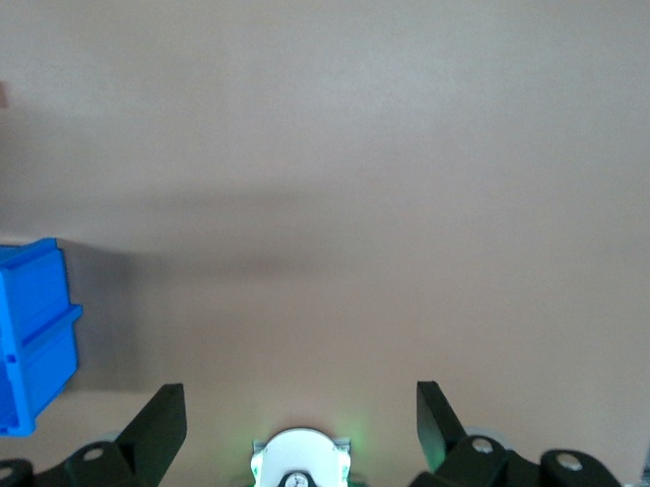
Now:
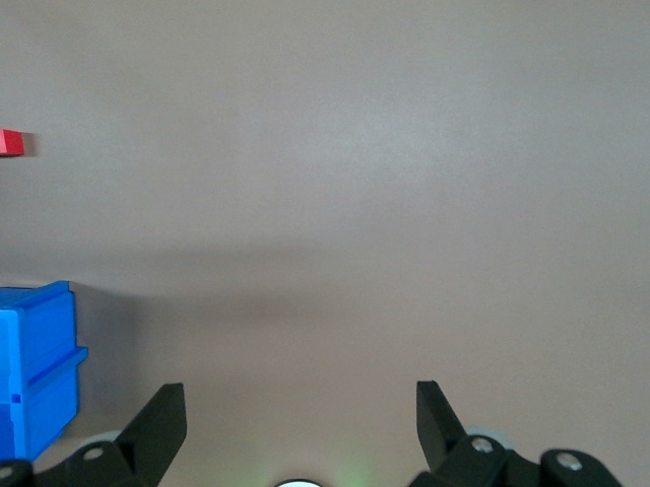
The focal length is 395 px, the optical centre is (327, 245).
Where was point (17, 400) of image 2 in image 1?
[12, 360]
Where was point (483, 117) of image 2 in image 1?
[497, 55]
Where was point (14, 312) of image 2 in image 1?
[0, 273]
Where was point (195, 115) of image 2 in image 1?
[179, 54]
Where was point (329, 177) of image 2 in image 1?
[328, 123]
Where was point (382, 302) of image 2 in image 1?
[383, 256]
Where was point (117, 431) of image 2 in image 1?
[119, 385]
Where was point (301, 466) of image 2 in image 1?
[301, 414]
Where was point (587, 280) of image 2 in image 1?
[595, 232]
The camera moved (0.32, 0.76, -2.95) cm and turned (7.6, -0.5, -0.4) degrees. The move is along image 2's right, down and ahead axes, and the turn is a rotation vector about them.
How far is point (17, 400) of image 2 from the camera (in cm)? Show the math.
Same point in image 1: (12, 360)
Lens distortion: small
Without the rotation = (12, 360) rotated by (-7.6, 0.5, 0.4) degrees = (1, 416)
Disparity in x = 1 - 17 = -16 px
Pixels from centre = 1 - 327 = -326 px
Depth = (focal length × move right - pixels from centre × move ahead) / disparity = (395 × 0.32 - (-326) × (-2.95)) / (-16) = (126.4 - 961.7) / (-16) = -835.3 / (-16) = 52.2 cm
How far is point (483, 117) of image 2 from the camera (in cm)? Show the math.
Same point in image 1: (497, 55)
Lens distortion: small
Without the rotation = (497, 55) rotated by (-7.6, 0.5, 0.4) degrees = (493, 117)
Disparity in x = 493 - 483 = 10 px
Pixels from centre = 493 - 327 = 166 px
Depth = (focal length × move right - pixels from centre × move ahead) / disparity = (395 × 0.32 - 166 × (-2.95)) / 10 = (126.4 - (-489.7)) / 10 = 616.1 / 10 = 61.6 cm
